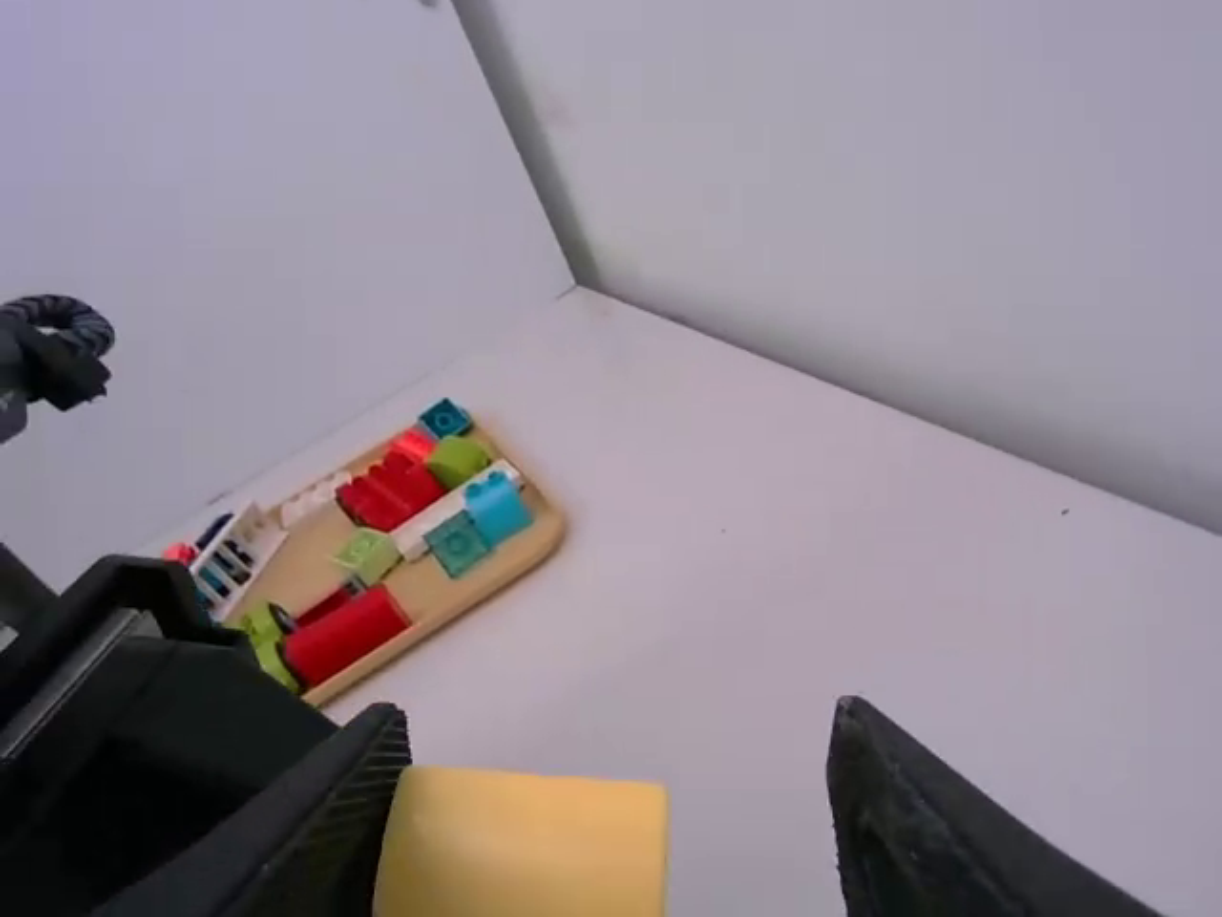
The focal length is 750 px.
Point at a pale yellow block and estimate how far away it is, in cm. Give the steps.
Pixel: (482, 841)
Endpoints: (384, 841), (665, 841)
Span in pixels = 665 - 384 = 281 px
Real span ≈ 3.1 cm
Depth = focal length × real span / span in pixels = 750 × 3.1 / 281 = 8.3 cm
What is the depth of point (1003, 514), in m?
0.358
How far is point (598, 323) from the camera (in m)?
0.733
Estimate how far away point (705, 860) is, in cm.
27.7
